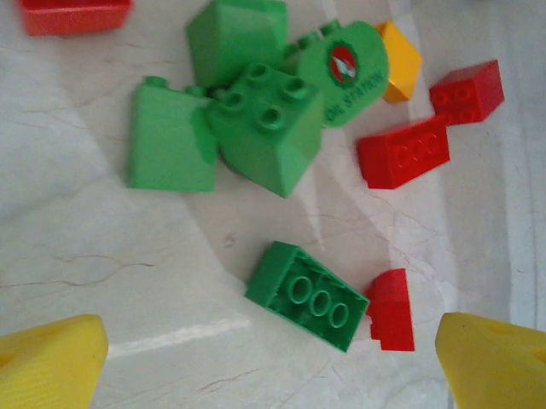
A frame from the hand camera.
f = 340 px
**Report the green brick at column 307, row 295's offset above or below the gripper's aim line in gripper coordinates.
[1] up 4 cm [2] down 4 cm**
[2] down 4 cm

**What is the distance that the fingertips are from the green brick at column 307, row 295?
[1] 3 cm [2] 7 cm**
[2] 7 cm

